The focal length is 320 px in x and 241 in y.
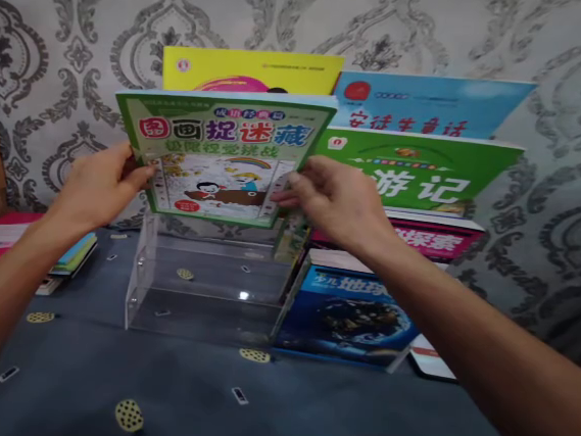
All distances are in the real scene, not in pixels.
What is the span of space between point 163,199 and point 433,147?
0.288 metres

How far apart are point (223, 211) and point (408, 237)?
0.657 feet

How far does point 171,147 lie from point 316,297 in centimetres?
27.2

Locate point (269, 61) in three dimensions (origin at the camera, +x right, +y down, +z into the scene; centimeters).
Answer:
(-2.1, -20.9, 33.0)

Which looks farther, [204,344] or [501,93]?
[204,344]

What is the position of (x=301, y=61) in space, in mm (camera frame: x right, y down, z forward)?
(9, -205, 335)

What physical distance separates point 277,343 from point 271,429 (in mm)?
122

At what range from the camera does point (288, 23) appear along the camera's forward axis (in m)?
0.546

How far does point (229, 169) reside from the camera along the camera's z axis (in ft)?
1.076

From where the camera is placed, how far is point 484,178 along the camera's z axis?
0.397 m

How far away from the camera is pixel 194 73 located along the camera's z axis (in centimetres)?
32.6

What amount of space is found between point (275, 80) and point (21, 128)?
0.590 metres

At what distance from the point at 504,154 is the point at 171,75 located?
0.337 meters

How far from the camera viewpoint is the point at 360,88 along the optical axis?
0.358m

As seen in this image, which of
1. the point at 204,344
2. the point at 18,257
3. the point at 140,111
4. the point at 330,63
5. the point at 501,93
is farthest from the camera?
the point at 204,344

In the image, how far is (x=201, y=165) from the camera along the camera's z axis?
0.317 m

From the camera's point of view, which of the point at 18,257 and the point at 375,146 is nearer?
the point at 18,257

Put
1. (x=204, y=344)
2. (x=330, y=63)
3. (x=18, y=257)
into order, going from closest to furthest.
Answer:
(x=18, y=257), (x=330, y=63), (x=204, y=344)

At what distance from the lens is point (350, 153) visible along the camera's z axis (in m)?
0.365

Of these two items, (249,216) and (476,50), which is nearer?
(249,216)

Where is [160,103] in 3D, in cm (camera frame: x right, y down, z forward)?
(-9.8, -12.0, 23.3)

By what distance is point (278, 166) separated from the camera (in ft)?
1.073

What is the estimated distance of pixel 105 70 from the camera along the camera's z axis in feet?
1.715
